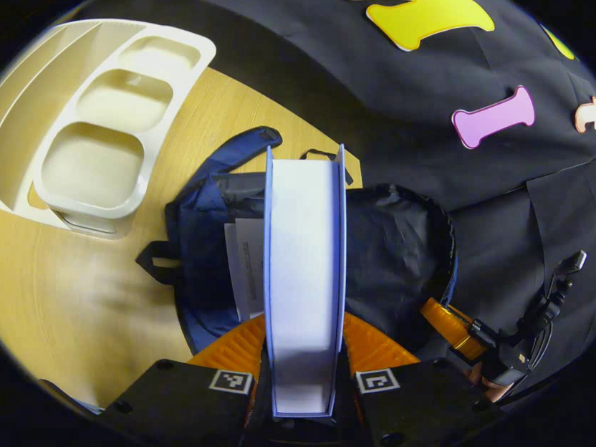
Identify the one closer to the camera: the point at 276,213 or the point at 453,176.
the point at 276,213

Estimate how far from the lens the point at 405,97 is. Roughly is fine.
about 406 millimeters

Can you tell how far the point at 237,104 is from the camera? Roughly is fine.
about 431 millimeters

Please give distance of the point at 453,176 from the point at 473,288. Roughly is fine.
about 493 millimeters

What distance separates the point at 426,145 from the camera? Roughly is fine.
about 577 millimeters

